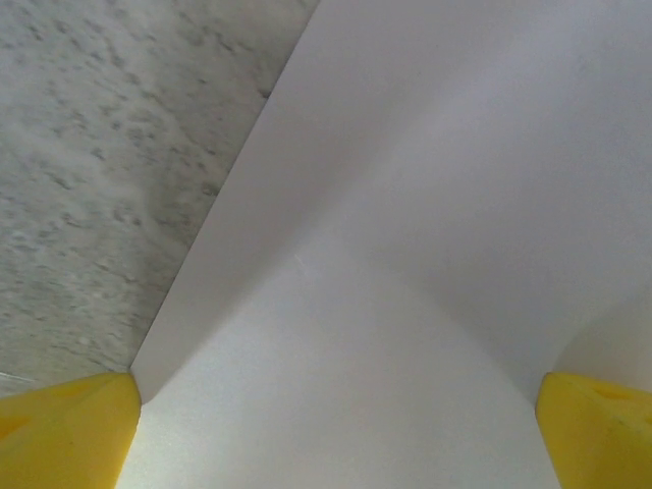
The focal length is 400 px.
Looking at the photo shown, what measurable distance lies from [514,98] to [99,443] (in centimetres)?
11.4

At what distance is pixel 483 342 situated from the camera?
0.340 feet

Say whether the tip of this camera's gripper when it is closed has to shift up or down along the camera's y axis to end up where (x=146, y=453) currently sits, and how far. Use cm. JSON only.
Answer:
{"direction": "down", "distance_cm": 1.8}

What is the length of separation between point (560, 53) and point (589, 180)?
3.1 centimetres

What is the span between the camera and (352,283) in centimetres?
9.3

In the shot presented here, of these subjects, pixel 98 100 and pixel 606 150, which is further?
pixel 606 150

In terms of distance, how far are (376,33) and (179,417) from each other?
0.098 m

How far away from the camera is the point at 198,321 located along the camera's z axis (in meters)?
0.090

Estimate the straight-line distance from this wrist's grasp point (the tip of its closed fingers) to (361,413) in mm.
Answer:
18

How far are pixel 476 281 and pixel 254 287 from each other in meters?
0.054

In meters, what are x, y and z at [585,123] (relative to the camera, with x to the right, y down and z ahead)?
(0.060, -0.029, 0.093)

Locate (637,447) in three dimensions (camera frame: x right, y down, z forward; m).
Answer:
(0.049, 0.033, 0.064)

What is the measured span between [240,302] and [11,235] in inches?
1.81

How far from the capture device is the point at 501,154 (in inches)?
3.61

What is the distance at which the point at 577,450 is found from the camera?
79 millimetres

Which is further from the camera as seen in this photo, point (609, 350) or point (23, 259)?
point (609, 350)

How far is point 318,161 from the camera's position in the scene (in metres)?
0.084

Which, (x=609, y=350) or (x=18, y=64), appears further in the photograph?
(x=609, y=350)

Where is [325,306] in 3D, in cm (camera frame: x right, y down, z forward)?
(-0.1, 1.4, 9.4)

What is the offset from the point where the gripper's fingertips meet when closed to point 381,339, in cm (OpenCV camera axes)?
(1.1, -1.1, 0.7)

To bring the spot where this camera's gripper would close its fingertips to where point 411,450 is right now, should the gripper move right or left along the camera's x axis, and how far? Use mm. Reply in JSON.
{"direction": "right", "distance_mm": 21}

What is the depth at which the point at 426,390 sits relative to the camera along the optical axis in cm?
10.6

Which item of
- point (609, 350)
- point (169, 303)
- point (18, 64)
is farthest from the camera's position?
point (609, 350)

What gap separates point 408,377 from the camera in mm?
104

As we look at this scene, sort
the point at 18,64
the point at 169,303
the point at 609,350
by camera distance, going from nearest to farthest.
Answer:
1. the point at 18,64
2. the point at 169,303
3. the point at 609,350

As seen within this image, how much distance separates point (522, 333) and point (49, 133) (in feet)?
0.376

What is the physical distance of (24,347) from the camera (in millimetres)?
84
